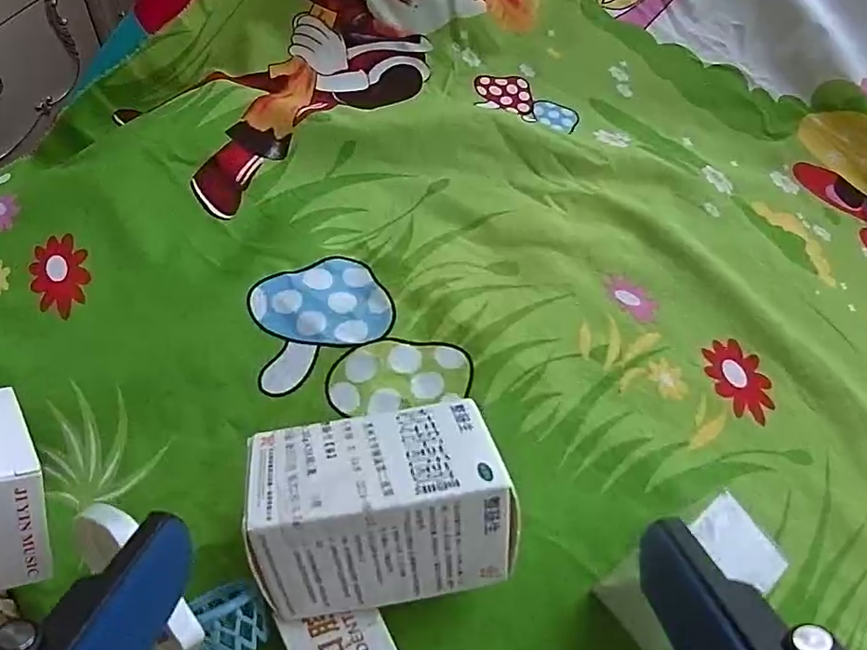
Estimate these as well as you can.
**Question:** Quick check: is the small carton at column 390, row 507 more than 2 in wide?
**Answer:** yep

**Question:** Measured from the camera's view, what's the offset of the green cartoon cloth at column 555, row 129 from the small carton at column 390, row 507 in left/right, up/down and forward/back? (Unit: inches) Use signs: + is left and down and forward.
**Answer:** -3.1, -6.1, +5.9

